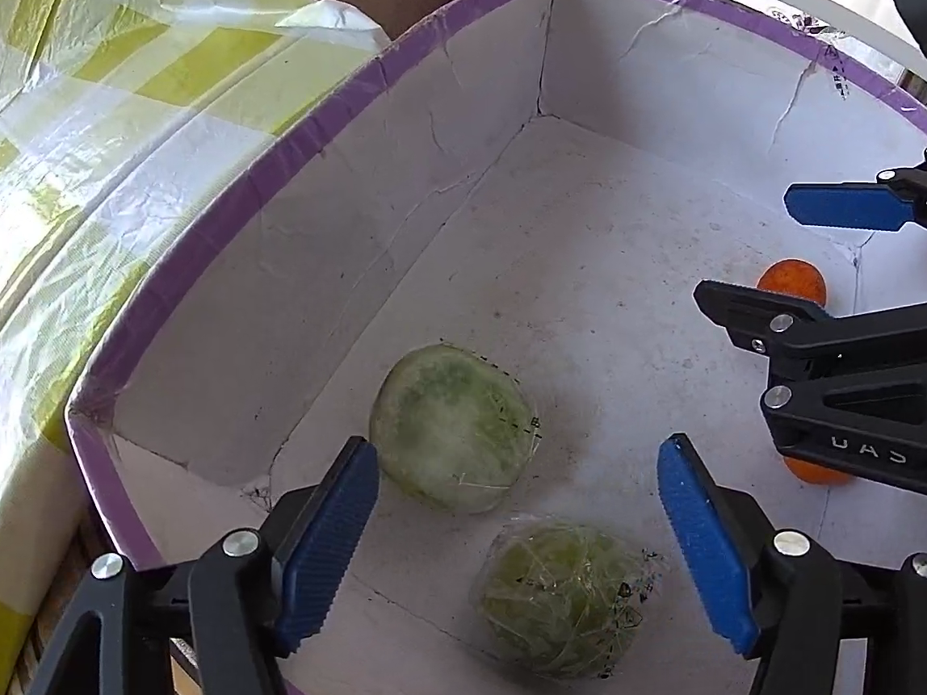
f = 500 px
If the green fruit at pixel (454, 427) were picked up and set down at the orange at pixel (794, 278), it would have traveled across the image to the right.
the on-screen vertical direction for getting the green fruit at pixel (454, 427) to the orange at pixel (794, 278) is up
